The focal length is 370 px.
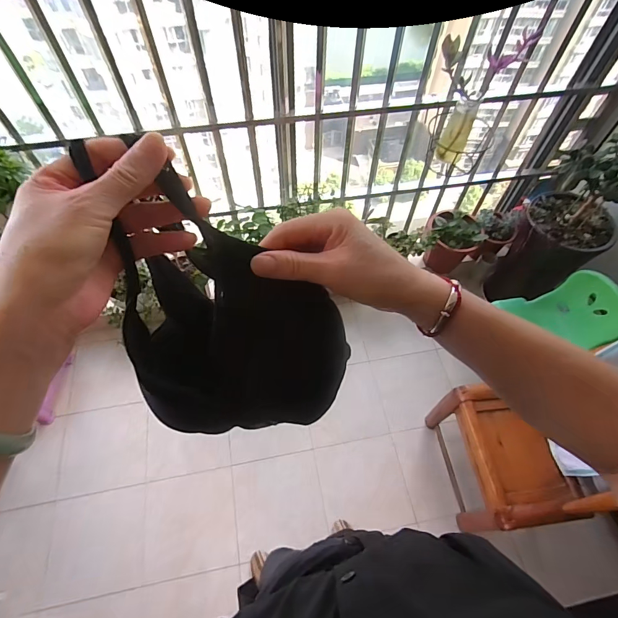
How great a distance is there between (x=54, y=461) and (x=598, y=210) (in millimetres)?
2114

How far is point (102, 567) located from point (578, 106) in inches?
85.10

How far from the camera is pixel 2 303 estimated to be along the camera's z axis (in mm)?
184

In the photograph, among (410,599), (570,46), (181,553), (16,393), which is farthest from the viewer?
(181,553)

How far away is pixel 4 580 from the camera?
1.148m

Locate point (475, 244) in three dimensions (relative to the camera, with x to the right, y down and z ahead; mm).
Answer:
(654, -255, 1459)

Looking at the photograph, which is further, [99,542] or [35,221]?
[99,542]

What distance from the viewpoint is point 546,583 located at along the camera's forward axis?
1170mm

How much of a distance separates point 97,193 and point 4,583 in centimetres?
154.6

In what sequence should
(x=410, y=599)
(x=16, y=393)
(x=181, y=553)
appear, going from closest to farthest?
(x=16, y=393)
(x=410, y=599)
(x=181, y=553)

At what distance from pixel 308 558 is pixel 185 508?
3.355 feet

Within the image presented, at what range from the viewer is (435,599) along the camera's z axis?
0.832 ft

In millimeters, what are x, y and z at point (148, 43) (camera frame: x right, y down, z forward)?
(-378, -624, 872)

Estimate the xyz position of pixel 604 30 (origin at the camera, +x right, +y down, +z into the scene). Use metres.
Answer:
(0.840, -0.794, 1.056)

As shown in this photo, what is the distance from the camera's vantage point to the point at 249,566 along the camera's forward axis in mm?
1181

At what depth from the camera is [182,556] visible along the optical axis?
120.8 centimetres

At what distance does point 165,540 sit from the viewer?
123.1 centimetres

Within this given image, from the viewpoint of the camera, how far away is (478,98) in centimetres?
104.2

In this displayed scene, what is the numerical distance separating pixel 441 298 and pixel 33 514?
5.130 feet

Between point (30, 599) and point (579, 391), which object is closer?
point (579, 391)

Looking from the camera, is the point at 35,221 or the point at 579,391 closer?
the point at 35,221

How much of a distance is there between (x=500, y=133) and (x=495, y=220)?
339 millimetres

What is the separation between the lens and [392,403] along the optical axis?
1453 millimetres
